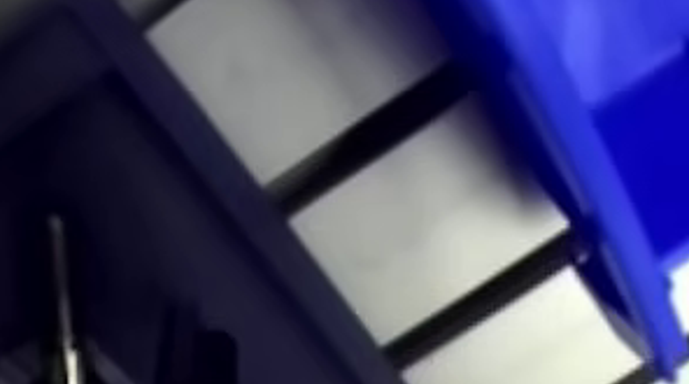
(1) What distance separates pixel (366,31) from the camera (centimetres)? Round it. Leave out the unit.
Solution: 18
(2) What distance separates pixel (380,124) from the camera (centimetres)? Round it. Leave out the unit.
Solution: 19
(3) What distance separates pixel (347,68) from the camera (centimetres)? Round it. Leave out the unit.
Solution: 18
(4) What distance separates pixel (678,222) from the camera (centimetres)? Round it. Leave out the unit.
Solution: 17
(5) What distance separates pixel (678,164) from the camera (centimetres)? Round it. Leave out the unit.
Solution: 17
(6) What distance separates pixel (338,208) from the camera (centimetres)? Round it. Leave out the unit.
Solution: 19
